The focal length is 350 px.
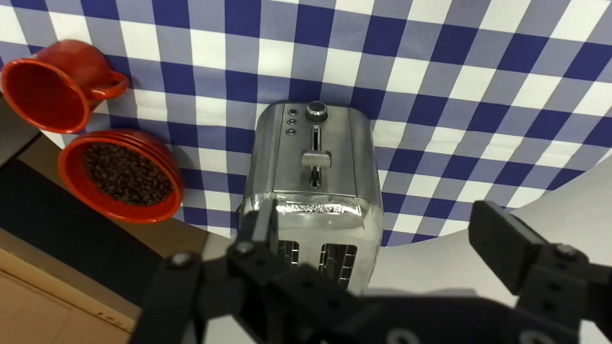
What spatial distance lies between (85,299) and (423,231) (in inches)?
28.61

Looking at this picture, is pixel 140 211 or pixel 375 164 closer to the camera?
pixel 375 164

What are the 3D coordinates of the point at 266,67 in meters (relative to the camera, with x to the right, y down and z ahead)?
(-0.050, -0.130, 0.430)

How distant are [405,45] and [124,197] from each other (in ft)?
1.465

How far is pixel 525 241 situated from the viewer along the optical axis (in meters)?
0.124

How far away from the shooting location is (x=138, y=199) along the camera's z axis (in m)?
0.529

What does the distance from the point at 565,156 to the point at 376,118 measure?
277 mm

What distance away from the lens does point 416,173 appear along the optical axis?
52.3 centimetres

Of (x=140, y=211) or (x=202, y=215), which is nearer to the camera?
(x=140, y=211)

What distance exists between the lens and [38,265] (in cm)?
70.8

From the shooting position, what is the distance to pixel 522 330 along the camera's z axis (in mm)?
73

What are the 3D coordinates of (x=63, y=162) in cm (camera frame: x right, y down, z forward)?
(-31.8, -1.4, 45.9)

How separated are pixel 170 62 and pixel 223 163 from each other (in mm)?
162

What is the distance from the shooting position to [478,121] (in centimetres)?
46.2

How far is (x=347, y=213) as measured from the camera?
0.333 meters

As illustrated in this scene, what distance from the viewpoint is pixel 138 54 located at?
42.8 centimetres

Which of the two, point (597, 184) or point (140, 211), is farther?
point (597, 184)

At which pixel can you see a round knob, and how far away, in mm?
(316, 110), 404 mm
